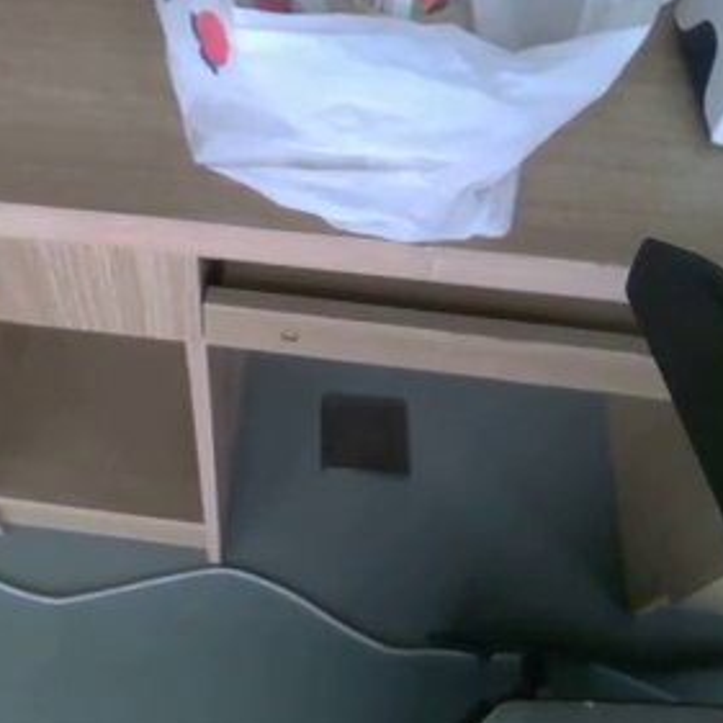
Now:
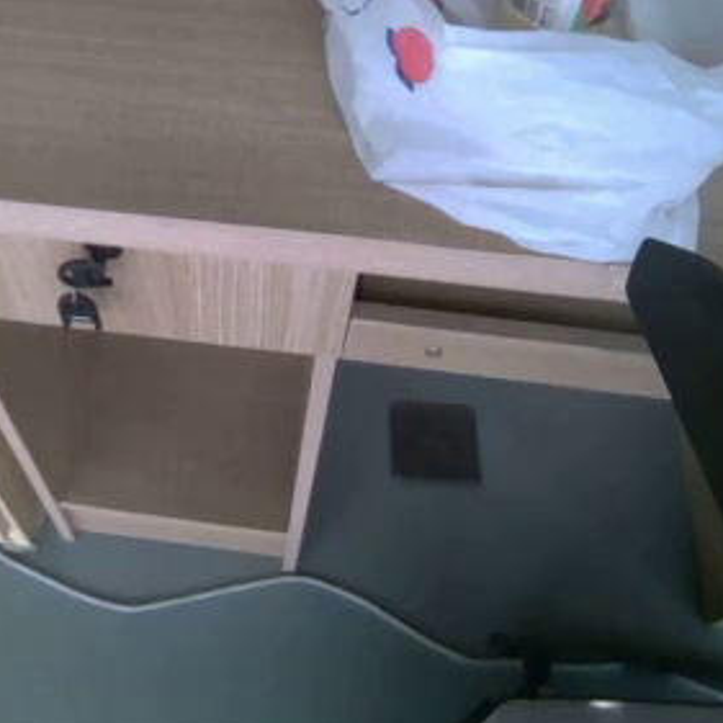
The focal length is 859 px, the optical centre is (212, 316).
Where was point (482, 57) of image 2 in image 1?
[274, 39]
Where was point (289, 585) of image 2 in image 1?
[216, 577]
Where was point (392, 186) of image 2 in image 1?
[213, 169]
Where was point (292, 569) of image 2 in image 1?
[217, 561]
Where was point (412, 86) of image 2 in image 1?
[216, 69]
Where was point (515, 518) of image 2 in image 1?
[441, 509]
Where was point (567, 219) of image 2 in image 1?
[374, 199]
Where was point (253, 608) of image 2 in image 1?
[177, 599]
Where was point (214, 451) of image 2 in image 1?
[137, 443]
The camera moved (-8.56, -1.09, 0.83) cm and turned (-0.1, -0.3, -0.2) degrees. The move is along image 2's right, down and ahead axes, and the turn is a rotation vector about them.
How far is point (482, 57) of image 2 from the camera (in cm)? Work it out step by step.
Same point in image 1: (274, 39)
Lens distortion: small
Without the rotation = (274, 39) rotated by (0.1, 0.3, 0.2) degrees = (280, 37)
Disparity in x = 280 - 482 = -202 px
Pixels from centre = 280 - 212 = 68 px
Depth = (focal length · move right - pixels from centre · move ahead) / disparity = (859 · (-8.56) - 68 · 0.83) / (-202) = (-7353.04 - 56.44) / (-202) = -7409.48 / (-202) = 36.7 cm
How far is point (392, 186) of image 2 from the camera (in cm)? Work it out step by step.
Same point in image 1: (213, 169)
Lens distortion: small
Without the rotation = (213, 169) rotated by (0.1, 0.3, 0.2) degrees = (218, 167)
Disparity in x = 218 - 392 = -174 px
Pixels from centre = 218 - 212 = 6 px
Depth = (focal length · move right - pixels from centre · move ahead) / disparity = (859 · (-8.56) - 6 · 0.83) / (-174) = (-7353.04 - 4.98) / (-174) = -7358.02 / (-174) = 42.3 cm
